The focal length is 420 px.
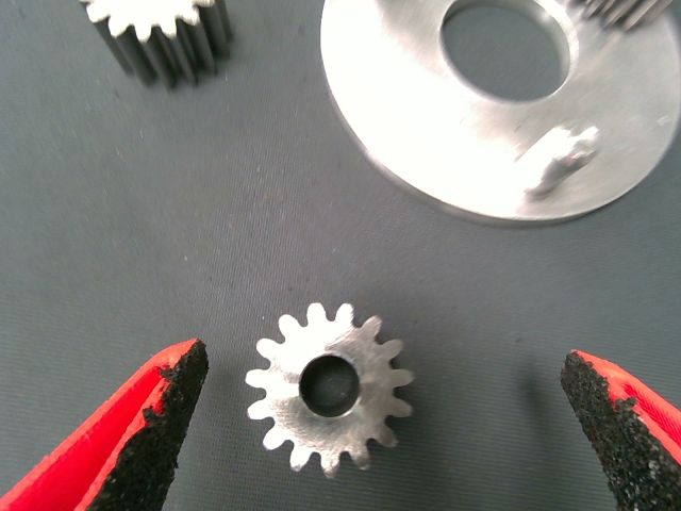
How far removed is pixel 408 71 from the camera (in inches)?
5.60

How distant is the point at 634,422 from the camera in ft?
0.245

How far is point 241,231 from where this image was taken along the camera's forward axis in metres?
0.132

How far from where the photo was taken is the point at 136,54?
0.127 m

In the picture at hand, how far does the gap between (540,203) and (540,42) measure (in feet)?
0.232

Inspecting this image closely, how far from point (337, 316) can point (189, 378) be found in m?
0.038

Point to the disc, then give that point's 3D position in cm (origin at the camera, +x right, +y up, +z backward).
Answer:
(426, 118), at (2.6, 4.7, -13.8)

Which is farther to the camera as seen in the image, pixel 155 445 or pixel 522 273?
pixel 522 273

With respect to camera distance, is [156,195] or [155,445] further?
[156,195]

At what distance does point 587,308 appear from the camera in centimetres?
13.5

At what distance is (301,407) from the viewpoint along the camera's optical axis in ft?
0.331

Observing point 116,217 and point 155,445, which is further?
point 116,217

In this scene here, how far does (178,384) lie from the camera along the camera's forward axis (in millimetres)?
84

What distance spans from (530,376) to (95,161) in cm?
15.5

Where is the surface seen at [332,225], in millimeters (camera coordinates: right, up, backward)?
(-5, 11, -135)

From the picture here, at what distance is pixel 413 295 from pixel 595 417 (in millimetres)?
59

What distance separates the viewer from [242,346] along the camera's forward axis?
12.4cm

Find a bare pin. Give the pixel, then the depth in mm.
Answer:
(562, 158), 113 mm

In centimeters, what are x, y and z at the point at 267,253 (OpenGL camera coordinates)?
(-2.5, 0.2, -13.1)
